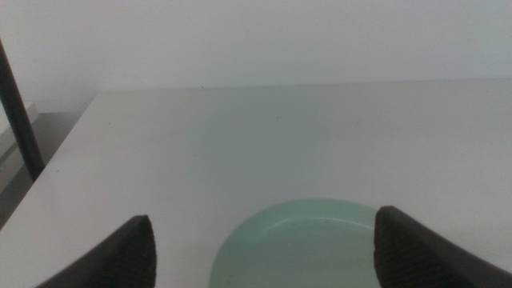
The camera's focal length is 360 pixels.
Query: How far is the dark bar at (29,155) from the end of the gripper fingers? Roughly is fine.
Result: ~41 cm
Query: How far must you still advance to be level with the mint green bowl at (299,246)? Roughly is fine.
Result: ~16 cm
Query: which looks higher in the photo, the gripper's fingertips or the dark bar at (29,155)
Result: the dark bar at (29,155)
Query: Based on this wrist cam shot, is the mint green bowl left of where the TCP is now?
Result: no
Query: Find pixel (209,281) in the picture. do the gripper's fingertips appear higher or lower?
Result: higher
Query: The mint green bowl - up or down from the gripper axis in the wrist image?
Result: down
